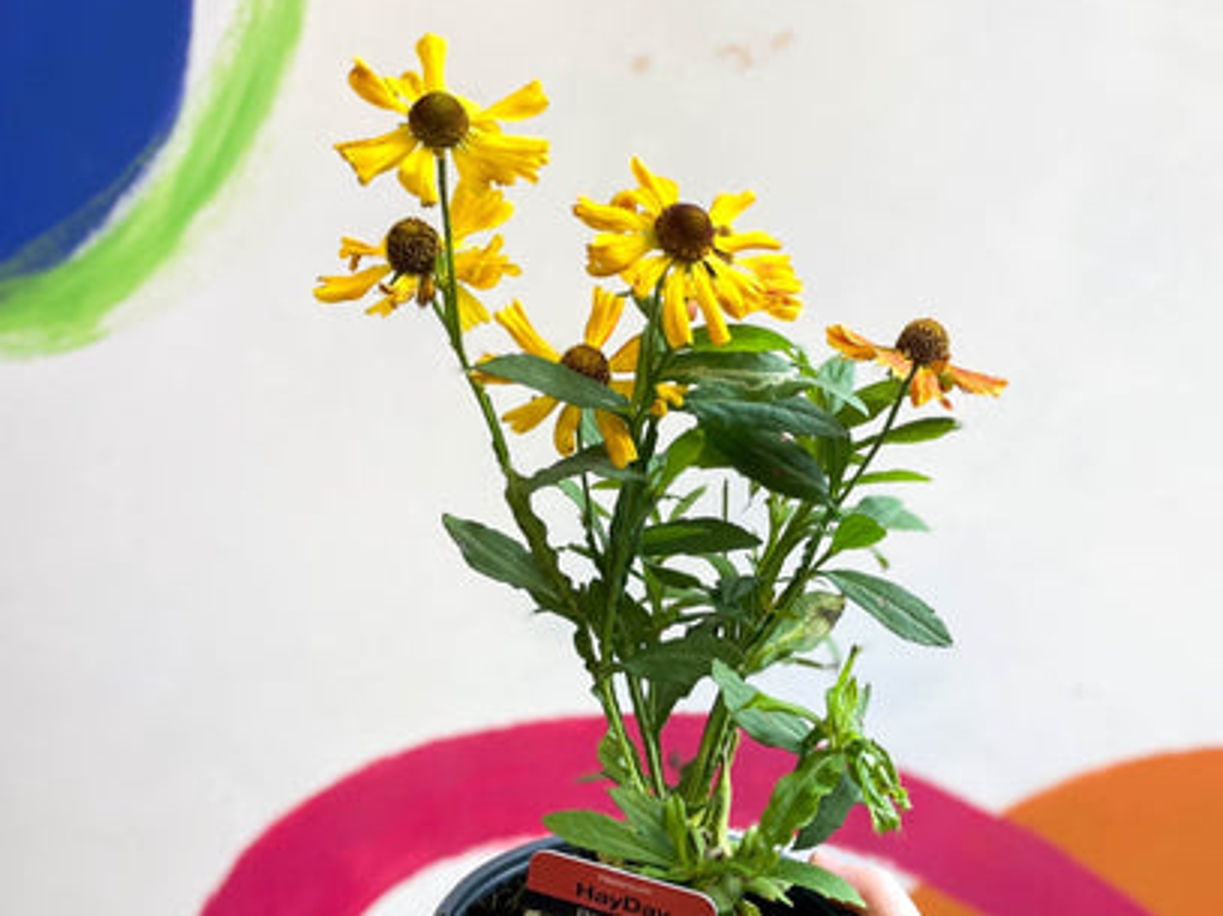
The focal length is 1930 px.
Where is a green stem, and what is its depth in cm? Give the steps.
Position in the image: (521, 488)
Edge pixels: (437, 163), (641, 782)
Size in pixels = √((641 − 437)² + (782 − 163)²) = 652 px
Real size ≈ 18.0 cm
Distance from the camera = focal length × real size ÷ size in pixels = 1930 × 18.0 ÷ 652 = 53.3 cm
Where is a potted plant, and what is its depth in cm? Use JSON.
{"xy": [659, 623], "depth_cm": 56.7}
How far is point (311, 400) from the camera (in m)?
0.71
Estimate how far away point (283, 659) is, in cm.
73.4
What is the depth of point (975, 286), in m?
0.77
